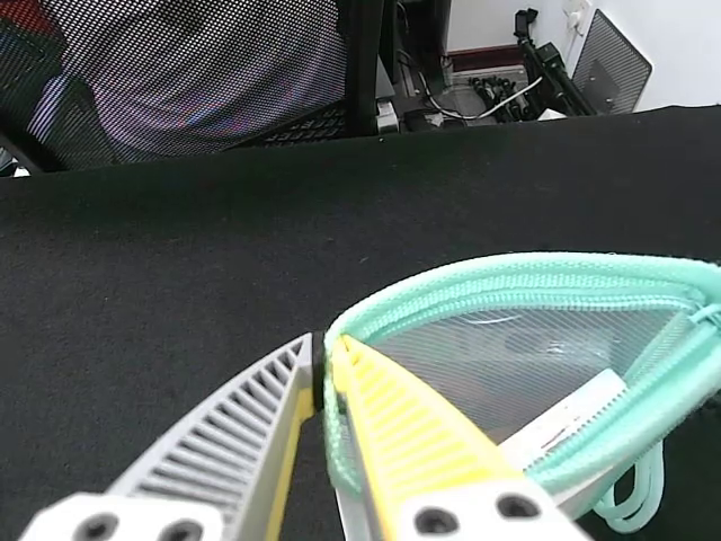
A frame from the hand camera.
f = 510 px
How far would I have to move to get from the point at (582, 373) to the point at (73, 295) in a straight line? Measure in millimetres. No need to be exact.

359mm.

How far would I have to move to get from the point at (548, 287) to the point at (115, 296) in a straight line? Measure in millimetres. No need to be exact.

324mm.

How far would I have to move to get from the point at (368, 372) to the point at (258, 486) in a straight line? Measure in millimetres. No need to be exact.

40mm.

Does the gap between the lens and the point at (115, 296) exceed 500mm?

No.

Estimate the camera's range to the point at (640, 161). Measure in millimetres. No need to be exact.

344mm.

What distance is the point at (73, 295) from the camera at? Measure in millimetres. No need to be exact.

383mm.

